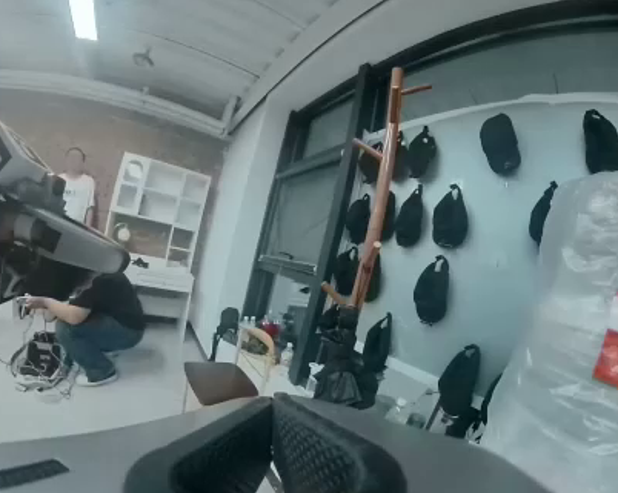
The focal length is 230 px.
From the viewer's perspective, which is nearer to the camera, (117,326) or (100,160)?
(117,326)

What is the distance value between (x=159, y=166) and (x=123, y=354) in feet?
6.635

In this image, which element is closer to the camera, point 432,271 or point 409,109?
point 432,271

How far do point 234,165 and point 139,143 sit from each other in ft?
3.997

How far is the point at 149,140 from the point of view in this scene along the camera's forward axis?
2327 millimetres

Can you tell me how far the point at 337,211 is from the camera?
4.438 feet

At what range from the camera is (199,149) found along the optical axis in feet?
8.838

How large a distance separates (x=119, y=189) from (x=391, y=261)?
2.657 meters

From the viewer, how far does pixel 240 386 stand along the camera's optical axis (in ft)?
3.455

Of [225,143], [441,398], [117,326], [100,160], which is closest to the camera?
[441,398]

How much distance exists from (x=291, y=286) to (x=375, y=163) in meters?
1.265

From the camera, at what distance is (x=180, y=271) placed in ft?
7.747

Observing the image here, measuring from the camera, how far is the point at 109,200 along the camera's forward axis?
2.088 meters

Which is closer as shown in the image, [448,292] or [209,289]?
[448,292]

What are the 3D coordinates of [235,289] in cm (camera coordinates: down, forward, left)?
(39.1, 203.7, 67.0)

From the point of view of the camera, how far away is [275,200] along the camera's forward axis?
83.21 inches

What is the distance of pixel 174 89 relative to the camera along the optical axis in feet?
7.706

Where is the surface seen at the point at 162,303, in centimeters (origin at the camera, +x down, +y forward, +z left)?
(62.1, 227.3, 167.5)

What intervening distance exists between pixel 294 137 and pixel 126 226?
6.667 ft

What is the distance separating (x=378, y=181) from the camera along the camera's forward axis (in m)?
0.579

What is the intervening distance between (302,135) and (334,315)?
5.878 ft

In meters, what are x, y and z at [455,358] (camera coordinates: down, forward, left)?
(0.386, 0.733, -0.549)

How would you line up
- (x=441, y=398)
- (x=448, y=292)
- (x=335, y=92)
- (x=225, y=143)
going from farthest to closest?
(x=225, y=143) > (x=335, y=92) > (x=448, y=292) > (x=441, y=398)
